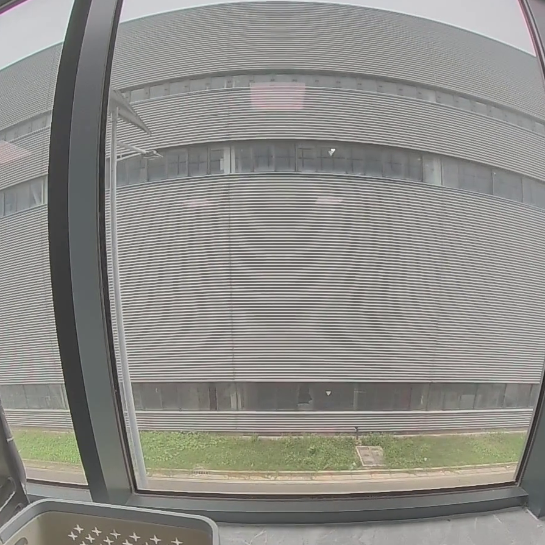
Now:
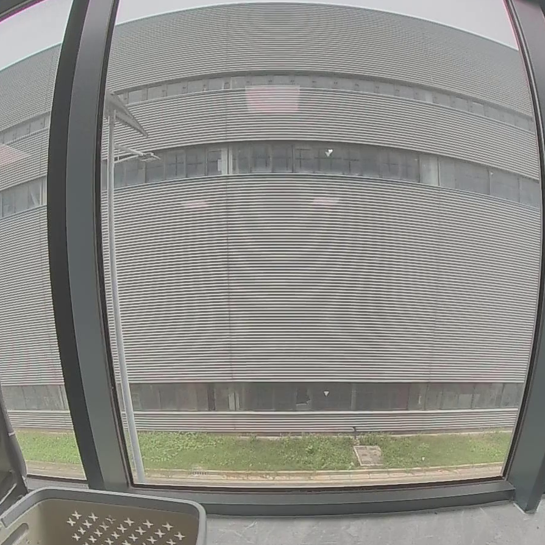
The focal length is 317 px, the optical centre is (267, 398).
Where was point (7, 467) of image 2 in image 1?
[6, 473]
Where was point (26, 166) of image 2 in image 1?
[28, 164]
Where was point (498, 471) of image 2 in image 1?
[509, 475]
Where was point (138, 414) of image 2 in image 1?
[139, 414]
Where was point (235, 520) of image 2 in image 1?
[242, 528]
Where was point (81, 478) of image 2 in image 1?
[83, 482]
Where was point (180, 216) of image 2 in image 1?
[186, 212]
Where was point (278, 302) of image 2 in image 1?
[290, 302]
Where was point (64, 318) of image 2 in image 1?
[65, 318]
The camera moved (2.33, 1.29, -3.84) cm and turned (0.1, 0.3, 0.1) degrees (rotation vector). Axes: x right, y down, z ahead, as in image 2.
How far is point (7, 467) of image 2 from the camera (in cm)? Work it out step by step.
Same point in image 1: (6, 473)
Lens distortion: too large to triangulate
Estimated depth ≈ 68.0 cm
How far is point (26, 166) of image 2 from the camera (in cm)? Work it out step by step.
Same point in image 1: (28, 164)
Lens distortion: too large to triangulate
Estimated depth ≈ 70.8 cm
